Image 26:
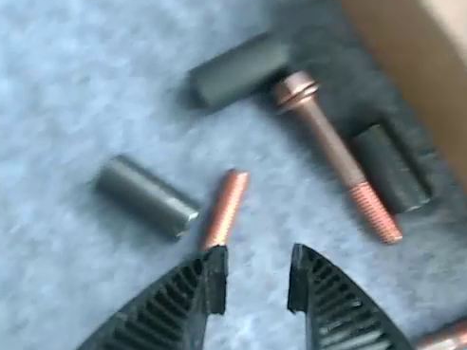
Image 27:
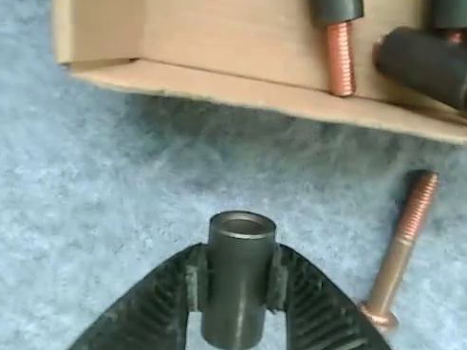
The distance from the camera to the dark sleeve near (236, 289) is 4.7 in.
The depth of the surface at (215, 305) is 4.8 in.
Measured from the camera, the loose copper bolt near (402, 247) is 6.6 in away.
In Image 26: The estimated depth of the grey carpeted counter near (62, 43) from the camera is 6.5 in.
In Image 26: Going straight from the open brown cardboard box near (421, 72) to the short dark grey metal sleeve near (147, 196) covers 4.1 in.
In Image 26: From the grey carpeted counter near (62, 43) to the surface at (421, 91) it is 5.3 in.
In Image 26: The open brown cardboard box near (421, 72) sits 5.8 in from the camera.
